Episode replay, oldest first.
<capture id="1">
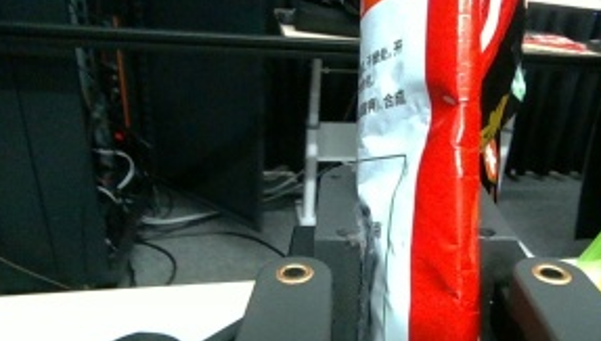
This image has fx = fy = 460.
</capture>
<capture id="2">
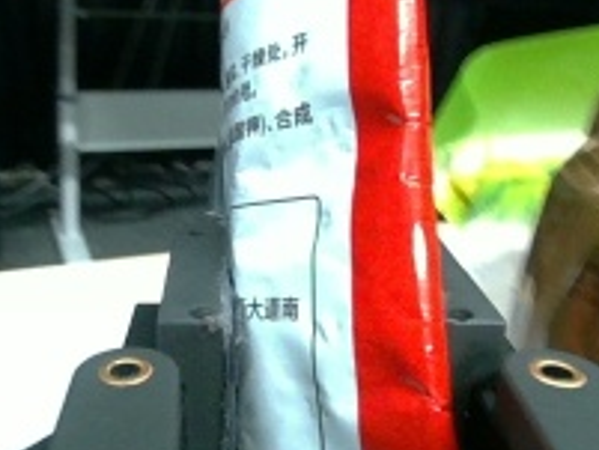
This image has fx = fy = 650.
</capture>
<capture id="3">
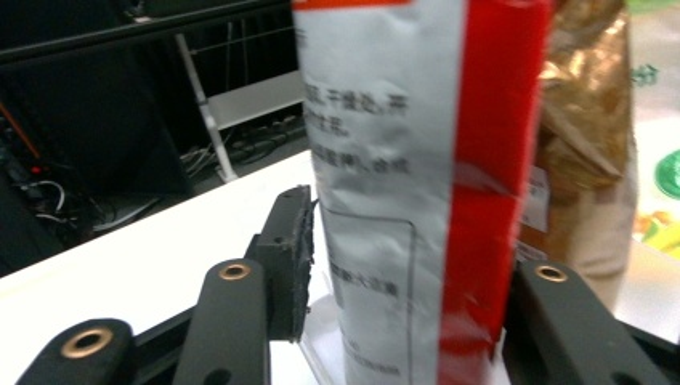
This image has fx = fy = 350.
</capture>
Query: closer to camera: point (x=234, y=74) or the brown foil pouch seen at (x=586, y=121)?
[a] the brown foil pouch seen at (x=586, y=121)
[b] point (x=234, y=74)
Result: a
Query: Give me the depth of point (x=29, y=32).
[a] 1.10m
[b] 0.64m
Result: a
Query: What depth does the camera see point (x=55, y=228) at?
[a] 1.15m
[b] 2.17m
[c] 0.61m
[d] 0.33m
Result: a
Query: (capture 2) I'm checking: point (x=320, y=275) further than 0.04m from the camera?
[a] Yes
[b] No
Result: a
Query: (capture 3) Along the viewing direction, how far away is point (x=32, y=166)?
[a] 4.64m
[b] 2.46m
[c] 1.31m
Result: c
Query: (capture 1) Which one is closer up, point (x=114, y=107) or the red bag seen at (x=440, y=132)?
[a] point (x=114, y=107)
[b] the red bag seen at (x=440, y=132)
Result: b
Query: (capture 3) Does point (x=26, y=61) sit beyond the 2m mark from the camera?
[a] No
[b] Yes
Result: a
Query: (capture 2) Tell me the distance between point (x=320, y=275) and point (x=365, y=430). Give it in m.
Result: 0.02m.
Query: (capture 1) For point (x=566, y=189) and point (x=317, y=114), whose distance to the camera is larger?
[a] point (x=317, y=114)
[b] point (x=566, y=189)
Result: b
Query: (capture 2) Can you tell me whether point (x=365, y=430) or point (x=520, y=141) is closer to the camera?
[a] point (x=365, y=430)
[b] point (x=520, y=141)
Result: a
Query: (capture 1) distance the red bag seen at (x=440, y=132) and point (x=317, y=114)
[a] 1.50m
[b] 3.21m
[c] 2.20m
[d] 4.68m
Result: a
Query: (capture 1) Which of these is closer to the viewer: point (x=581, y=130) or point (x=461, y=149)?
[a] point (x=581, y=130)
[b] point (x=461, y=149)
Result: b
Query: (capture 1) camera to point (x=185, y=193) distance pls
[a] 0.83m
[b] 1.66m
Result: b
